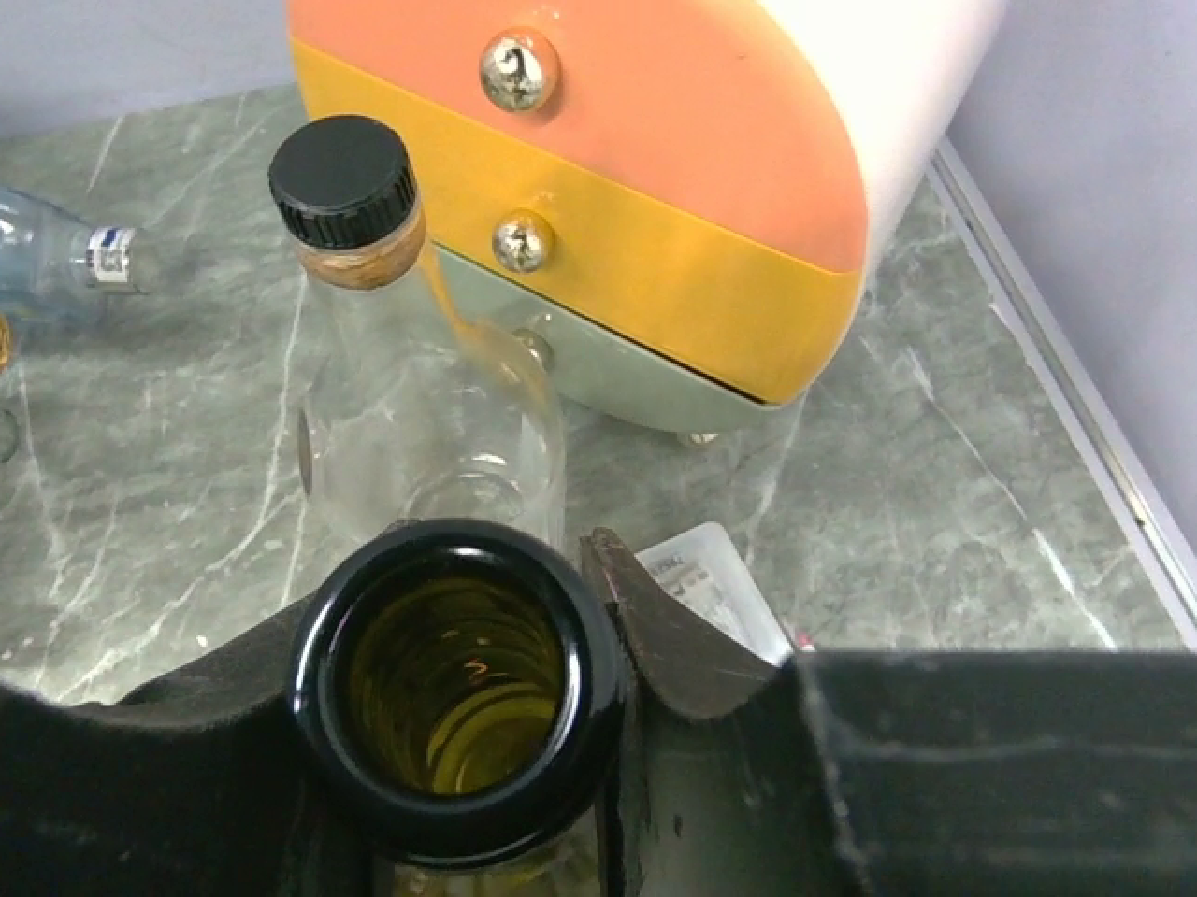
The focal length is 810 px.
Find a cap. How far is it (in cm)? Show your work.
Pixel: (343, 185)
Edges: (277, 204), (409, 160)
Span in the image = sqrt((409 - 277)^2 + (204 - 160)^2) = 139 px
Actual span ≈ 2.7 cm
Distance = focal length * actual span / span in the image = 810 * 2.7 / 139 = 15.7 cm
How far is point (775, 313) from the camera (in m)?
0.267
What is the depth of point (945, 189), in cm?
48.5
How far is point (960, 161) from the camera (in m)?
0.497
